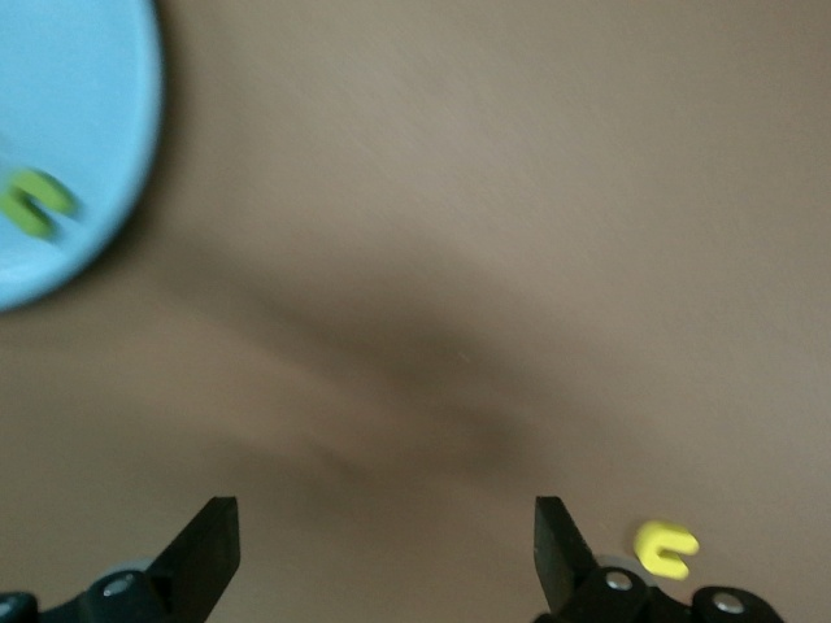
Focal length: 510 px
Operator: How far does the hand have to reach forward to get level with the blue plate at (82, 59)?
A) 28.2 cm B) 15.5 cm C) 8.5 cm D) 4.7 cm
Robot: D)
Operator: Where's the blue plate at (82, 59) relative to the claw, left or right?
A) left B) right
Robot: A)
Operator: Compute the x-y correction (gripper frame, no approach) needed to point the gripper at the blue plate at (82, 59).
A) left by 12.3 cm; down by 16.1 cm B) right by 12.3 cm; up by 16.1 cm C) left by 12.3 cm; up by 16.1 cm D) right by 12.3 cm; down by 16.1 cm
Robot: C)
